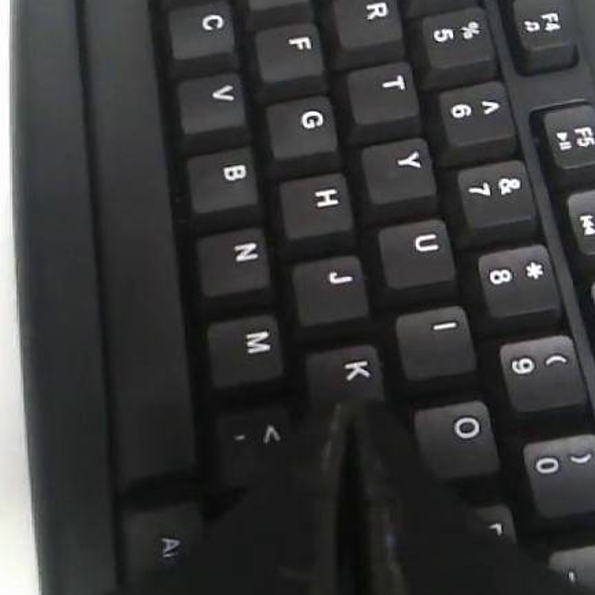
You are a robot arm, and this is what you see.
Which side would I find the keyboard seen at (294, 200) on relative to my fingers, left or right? Left, that's it.
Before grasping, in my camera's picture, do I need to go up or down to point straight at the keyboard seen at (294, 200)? Go up to aim at the keyboard seen at (294, 200).
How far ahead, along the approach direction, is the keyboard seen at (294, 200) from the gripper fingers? That'd be 4.3 cm.
